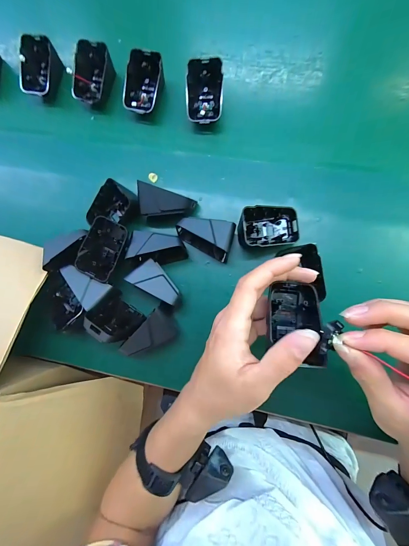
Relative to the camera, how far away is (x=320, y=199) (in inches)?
42.84

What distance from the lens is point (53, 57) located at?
0.337 meters

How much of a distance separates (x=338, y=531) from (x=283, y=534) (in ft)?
0.249

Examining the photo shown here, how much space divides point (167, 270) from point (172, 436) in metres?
0.175

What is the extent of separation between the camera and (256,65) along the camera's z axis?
13.25 inches

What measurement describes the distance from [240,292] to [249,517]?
0.231 m

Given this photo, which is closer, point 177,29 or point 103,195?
point 103,195

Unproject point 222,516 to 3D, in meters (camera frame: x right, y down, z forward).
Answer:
(0.019, 0.249, 0.257)

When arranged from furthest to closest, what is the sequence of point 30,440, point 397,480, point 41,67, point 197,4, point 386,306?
point 197,4
point 41,67
point 30,440
point 397,480
point 386,306

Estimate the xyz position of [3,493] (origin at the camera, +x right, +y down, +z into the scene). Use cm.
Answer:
(-21.0, 23.1, 26.3)

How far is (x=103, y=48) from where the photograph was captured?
0.321 meters

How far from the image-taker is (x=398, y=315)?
163 mm

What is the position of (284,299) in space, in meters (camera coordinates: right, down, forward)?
(0.074, 0.025, 0.233)

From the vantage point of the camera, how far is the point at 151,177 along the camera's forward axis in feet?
1.082

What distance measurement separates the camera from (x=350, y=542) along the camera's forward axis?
244 mm

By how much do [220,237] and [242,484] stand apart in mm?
286

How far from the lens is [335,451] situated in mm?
377

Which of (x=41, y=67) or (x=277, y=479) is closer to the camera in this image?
(x=277, y=479)

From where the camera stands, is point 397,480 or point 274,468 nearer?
point 397,480

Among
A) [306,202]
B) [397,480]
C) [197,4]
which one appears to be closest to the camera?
[397,480]

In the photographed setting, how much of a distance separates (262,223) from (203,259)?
3.39 inches

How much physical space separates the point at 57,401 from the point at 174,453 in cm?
16.0

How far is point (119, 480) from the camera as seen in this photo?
11.44 inches
